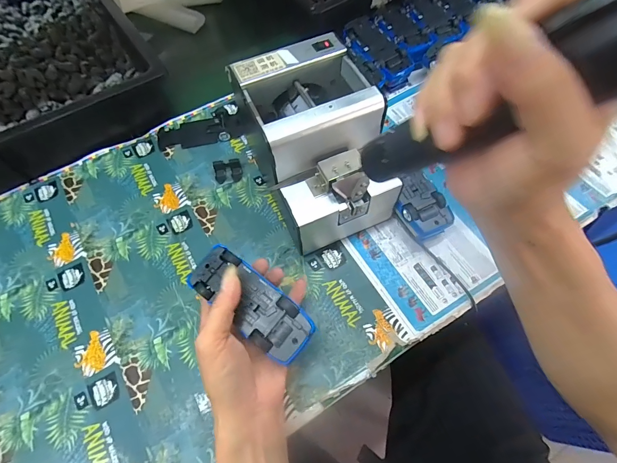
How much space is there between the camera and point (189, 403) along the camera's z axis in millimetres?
337

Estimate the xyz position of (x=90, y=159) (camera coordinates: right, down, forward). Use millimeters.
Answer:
(-318, -105, 485)

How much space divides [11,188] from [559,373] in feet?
2.193

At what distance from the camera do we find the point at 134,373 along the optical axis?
354mm

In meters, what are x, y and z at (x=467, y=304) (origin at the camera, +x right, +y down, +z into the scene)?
(0.179, 0.082, 0.373)

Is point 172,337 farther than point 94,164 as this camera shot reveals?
No

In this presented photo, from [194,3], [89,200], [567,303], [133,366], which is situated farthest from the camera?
[194,3]

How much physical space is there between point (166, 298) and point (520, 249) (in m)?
0.357

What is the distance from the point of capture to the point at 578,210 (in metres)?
0.426

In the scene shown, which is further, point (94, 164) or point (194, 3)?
point (194, 3)

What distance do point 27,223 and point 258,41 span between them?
60.8cm

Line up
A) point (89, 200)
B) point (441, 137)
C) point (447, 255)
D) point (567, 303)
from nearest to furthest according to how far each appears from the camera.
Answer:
1. point (441, 137)
2. point (567, 303)
3. point (447, 255)
4. point (89, 200)

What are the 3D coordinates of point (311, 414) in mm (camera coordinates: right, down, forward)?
(3, 182, 330)

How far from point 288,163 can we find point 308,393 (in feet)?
0.785

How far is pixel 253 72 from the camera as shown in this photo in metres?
0.342

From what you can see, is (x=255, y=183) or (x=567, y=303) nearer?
(x=567, y=303)

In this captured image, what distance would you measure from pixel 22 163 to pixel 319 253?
16.07 inches

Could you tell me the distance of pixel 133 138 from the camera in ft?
1.664

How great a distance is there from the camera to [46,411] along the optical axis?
0.342m

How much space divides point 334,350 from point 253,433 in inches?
4.61

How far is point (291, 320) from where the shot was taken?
302mm

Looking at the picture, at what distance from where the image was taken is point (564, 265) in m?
0.207

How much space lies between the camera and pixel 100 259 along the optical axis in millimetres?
414
